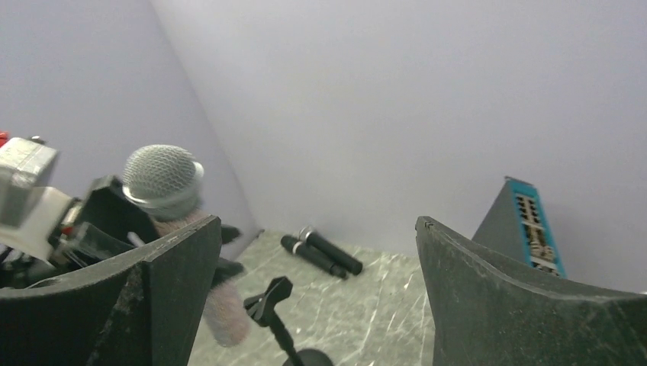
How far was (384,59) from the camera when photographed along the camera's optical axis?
0.583 meters

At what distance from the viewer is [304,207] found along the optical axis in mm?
925

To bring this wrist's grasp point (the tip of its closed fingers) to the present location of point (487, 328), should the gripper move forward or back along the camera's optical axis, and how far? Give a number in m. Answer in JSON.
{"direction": "back", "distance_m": 0.068}

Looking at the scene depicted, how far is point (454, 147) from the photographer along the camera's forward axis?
603 millimetres

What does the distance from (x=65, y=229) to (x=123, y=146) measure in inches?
23.42

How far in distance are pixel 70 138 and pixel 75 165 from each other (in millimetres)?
55

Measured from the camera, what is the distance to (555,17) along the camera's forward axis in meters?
0.433

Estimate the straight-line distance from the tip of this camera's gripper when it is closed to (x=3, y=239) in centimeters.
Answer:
20.8

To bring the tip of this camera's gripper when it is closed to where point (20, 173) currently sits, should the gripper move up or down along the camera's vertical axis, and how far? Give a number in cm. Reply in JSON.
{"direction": "up", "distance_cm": 2.3}

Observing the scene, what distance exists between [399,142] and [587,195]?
322 millimetres

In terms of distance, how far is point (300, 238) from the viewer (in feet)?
3.007

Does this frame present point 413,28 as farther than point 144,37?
No

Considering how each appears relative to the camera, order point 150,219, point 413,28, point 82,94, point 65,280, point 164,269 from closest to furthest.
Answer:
point 65,280 → point 164,269 → point 150,219 → point 413,28 → point 82,94

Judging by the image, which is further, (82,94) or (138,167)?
(82,94)

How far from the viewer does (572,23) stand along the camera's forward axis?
0.427m

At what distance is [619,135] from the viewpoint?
464mm

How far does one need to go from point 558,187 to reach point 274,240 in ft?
2.416

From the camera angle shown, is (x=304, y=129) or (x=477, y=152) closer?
(x=477, y=152)

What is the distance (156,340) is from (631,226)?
677mm

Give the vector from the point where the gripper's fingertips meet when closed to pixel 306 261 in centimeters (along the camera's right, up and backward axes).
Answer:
(-5.6, -19.4, -73.5)

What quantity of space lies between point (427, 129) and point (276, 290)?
15.20 inches

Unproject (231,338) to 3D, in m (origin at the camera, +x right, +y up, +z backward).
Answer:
(-0.093, -0.149, -0.312)

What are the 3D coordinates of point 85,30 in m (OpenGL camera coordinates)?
(-0.494, 0.307, -0.664)

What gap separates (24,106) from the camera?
590mm

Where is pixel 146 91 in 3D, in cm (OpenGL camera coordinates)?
(-43.1, 21.1, -77.2)

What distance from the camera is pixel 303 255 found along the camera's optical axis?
2.866ft

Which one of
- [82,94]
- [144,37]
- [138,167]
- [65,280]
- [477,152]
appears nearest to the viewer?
[65,280]
